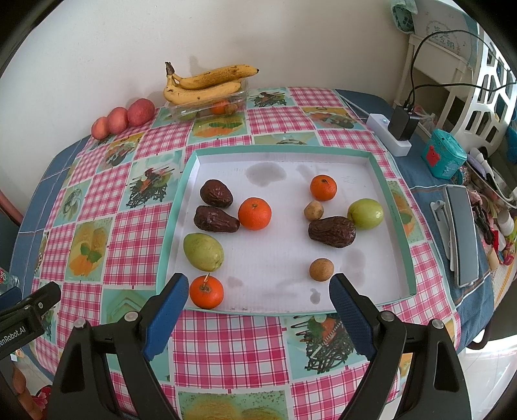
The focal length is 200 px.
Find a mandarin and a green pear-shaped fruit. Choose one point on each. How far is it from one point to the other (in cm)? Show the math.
Mandarin: at (254, 214), depth ≈ 22.5 cm
Green pear-shaped fruit: at (204, 251), depth ≈ 19.9 cm
Offset in the image plane ≈ 6.5 cm
Depth offset = 22.5 − 19.9 = 2.6 cm
Total distance = √(offset in the image plane² + depth offset²) = √(6.5² + 2.6²) = 7.0 cm
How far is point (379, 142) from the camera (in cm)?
32.2
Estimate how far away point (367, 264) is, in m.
0.216
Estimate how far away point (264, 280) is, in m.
0.217
